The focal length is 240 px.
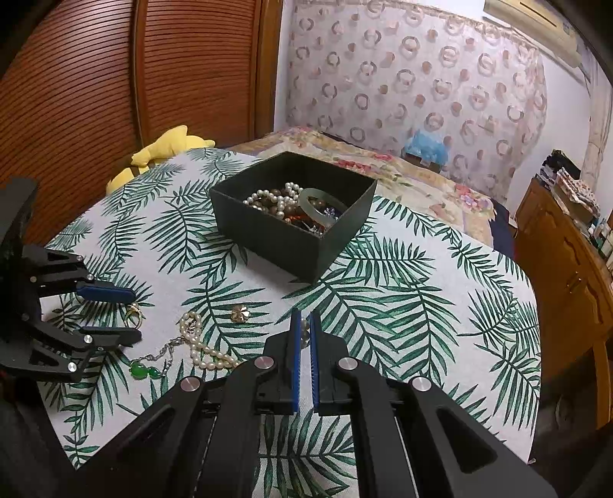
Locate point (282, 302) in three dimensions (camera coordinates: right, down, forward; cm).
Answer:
(-1.9, 3.7, 19.6)

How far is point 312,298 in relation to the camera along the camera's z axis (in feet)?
0.656

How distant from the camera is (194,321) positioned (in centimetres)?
17.5

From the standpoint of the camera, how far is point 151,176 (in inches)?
13.93

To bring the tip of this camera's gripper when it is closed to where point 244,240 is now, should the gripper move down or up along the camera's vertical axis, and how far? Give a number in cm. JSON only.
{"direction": "up", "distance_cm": 5.4}

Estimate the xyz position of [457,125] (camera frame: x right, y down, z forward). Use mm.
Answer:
(1224, -1070, 1378)

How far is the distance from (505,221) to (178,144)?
1521mm

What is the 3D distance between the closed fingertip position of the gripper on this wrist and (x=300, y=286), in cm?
8.1

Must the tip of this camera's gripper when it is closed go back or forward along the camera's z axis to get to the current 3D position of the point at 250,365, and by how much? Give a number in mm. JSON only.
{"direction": "back", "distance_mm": 52}

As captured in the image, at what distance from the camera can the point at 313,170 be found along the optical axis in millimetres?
277

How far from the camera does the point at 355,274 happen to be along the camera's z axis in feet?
0.726

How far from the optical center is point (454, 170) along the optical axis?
5.231 feet

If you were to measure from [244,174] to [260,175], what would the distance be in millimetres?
28

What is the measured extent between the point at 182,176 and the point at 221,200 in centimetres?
21.4

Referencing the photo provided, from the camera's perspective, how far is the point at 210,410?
0.062 meters

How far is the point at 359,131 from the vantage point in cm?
185.0

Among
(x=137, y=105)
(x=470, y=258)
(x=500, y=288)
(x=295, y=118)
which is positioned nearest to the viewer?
(x=500, y=288)

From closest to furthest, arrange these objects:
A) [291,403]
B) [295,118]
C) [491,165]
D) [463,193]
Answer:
1. [291,403]
2. [463,193]
3. [491,165]
4. [295,118]

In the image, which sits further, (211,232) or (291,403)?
(211,232)

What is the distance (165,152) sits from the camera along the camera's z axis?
23.05 inches

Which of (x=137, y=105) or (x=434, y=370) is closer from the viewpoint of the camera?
(x=434, y=370)

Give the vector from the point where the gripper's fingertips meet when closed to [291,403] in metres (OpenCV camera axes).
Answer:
(-0.006, 0.012, -0.061)

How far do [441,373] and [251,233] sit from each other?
0.207 m

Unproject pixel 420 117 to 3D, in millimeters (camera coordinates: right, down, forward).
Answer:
(941, -1158, 1516)

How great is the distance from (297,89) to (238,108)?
1122 millimetres

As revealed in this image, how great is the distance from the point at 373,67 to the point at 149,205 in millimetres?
2025

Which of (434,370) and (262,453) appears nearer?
(262,453)
